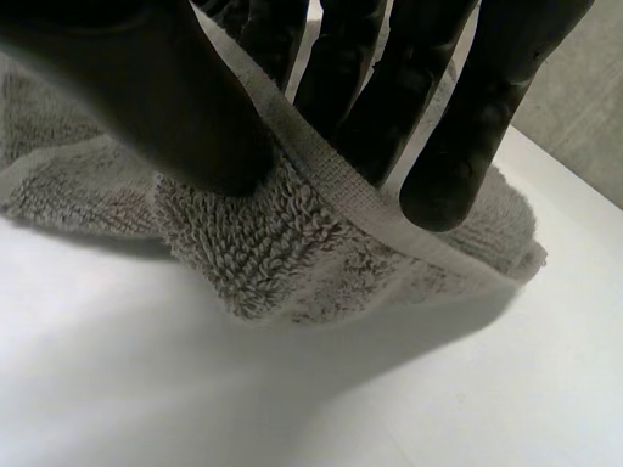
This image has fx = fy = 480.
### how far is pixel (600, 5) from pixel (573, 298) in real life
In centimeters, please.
Around 40.1 centimeters

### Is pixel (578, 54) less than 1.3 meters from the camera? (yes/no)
Yes

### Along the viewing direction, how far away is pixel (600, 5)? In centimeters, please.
Around 58.4 centimeters

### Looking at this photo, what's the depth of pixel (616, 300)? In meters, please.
Around 0.418 meters

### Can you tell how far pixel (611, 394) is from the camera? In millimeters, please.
Around 334 millimeters

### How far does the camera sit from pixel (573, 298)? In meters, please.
Around 0.392 meters

